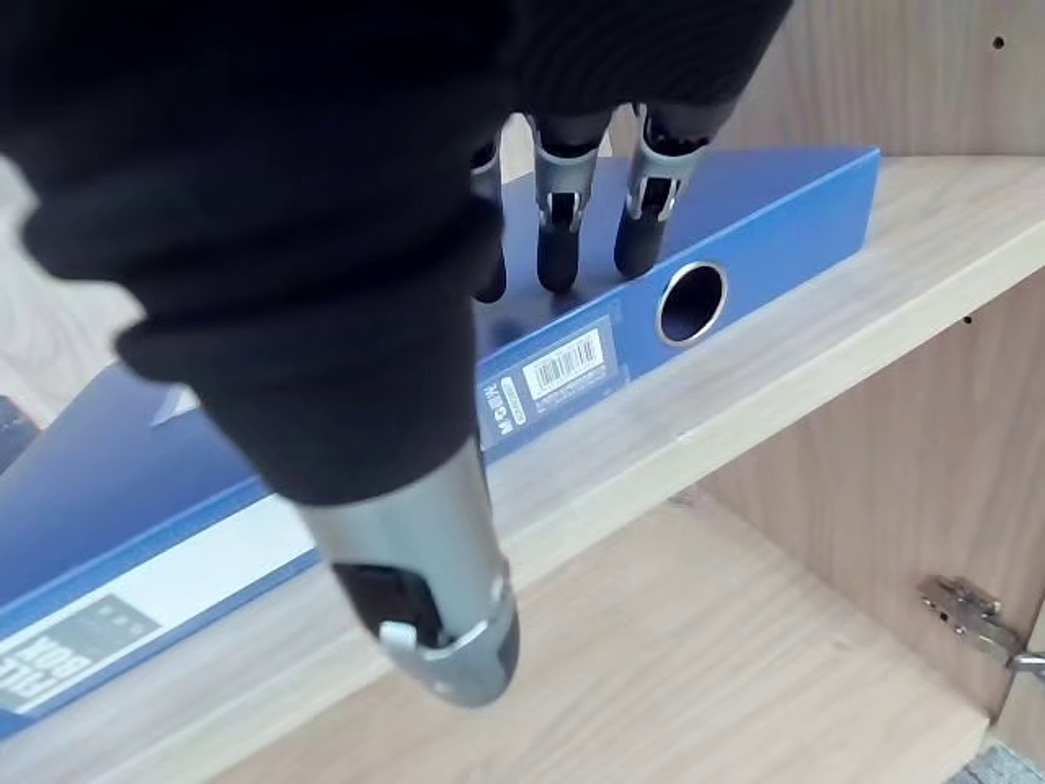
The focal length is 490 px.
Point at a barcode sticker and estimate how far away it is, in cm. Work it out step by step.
Location: (572, 360)
Edges: (528, 385), (599, 345)
Apparent span = √((599 − 528)² + (385 − 345)²) = 81 px
True span ≈ 2.6 cm
Depth = focal length × true span / apparent span = 490 × 2.6 / 81 = 15.7 cm
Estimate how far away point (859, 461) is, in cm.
32.8
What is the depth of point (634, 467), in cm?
12.7
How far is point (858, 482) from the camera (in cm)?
33.7
